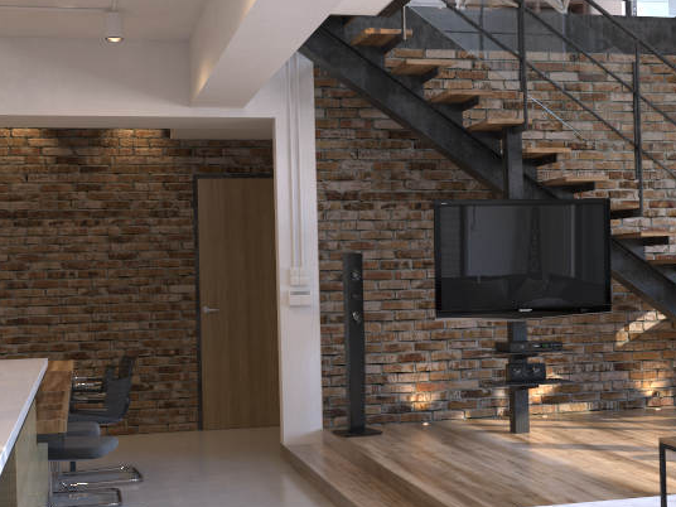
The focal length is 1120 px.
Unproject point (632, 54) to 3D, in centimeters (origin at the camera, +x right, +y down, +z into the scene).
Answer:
(221, -149, 834)

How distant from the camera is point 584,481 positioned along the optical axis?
218 inches

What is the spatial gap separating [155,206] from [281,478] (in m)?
3.13

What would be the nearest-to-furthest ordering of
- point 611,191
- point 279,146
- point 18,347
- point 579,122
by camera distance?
point 579,122, point 279,146, point 611,191, point 18,347

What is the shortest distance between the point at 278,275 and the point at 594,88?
248cm

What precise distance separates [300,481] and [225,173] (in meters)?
3.34

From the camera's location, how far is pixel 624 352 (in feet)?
27.1

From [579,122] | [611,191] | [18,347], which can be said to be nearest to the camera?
[579,122]

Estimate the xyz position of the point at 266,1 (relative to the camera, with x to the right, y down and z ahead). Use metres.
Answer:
(-0.30, -1.06, 4.72)

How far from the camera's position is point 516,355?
7230mm

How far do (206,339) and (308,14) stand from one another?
190 inches

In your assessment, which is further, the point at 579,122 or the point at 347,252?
the point at 347,252

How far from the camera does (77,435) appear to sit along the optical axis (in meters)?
6.23

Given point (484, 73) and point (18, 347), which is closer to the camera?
point (484, 73)

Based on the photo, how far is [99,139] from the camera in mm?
9197

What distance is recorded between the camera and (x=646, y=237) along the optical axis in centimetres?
770

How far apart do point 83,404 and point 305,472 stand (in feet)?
9.46

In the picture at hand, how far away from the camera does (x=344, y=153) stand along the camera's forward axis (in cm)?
784

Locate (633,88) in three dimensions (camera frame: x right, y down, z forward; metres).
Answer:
(1.94, -1.08, 7.27)

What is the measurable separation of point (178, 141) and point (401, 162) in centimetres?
228

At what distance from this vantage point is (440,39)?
315 inches

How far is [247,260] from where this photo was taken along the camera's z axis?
9431 millimetres

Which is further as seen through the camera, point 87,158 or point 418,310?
point 87,158
